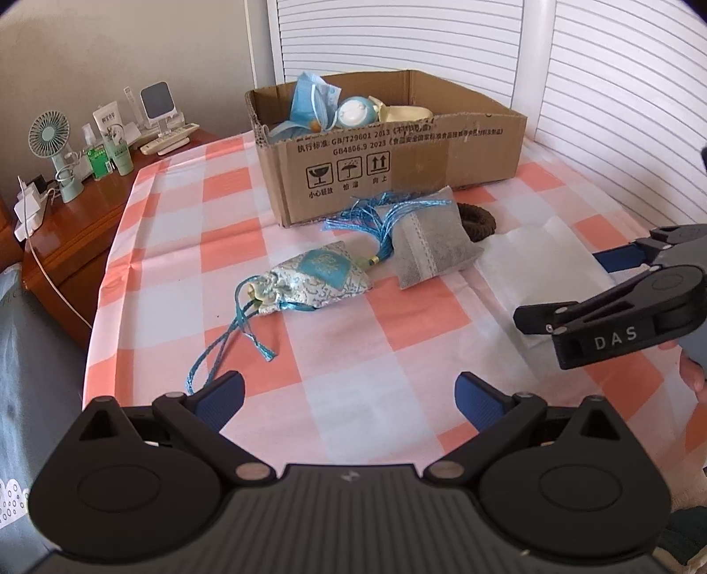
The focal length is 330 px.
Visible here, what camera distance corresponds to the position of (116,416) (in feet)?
0.222

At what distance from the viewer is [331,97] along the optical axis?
0.998 feet

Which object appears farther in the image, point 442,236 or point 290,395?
point 442,236

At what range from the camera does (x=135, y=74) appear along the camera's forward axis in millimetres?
569

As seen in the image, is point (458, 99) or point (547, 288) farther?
point (458, 99)

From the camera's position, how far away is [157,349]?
191 mm

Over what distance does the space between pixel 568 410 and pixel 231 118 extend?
106.8cm

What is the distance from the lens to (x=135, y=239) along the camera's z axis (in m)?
0.265

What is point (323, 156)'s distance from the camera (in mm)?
224

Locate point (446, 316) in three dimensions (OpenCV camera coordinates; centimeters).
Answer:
(6.1, 1.4, 20.1)

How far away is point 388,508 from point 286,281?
0.166m

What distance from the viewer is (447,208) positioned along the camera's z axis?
8.87 inches

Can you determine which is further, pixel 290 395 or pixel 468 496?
pixel 290 395

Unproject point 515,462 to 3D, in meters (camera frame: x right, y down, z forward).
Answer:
(0.035, 0.035, 0.056)

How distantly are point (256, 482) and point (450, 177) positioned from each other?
0.936ft

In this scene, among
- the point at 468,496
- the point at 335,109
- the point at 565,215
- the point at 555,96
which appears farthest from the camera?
the point at 555,96

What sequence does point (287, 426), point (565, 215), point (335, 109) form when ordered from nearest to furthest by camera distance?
point (287, 426)
point (565, 215)
point (335, 109)

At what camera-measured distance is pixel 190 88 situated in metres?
0.712

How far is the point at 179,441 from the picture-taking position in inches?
2.71

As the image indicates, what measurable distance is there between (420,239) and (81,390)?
57.6 centimetres

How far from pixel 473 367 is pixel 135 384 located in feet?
0.684

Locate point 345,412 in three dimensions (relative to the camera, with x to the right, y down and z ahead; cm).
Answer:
(-0.3, 6.1, 16.5)

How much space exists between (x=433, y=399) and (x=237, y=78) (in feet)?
3.319
